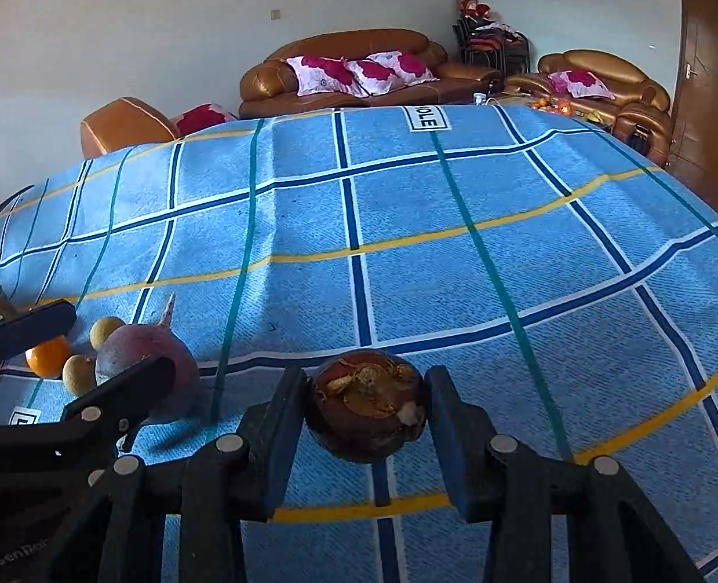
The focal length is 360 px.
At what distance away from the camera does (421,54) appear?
267.5cm

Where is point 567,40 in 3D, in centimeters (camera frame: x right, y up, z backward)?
(212.1, 254.9, -248.4)

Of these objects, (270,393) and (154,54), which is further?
(154,54)

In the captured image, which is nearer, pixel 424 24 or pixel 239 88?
pixel 239 88

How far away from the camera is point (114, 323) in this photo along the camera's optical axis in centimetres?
18.3

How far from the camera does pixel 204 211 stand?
0.27 m

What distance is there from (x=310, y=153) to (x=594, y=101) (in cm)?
302.6

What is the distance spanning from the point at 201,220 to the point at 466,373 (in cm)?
23.3

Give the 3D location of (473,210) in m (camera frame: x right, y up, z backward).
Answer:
(0.079, 0.056, -0.233)

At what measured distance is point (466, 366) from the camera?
0.16m

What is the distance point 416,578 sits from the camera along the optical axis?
0.316 feet

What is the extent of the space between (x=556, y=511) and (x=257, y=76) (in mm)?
2664

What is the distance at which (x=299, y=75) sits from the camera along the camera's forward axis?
6.628 feet

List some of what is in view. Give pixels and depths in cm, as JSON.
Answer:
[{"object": "dark brown mangosteen", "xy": [366, 409], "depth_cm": 10.2}, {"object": "blue plaid cloth", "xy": [417, 244], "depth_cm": 22.4}]

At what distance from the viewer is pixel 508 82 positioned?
256.2 centimetres

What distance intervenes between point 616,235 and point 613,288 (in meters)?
0.04

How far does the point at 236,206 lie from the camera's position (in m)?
0.27
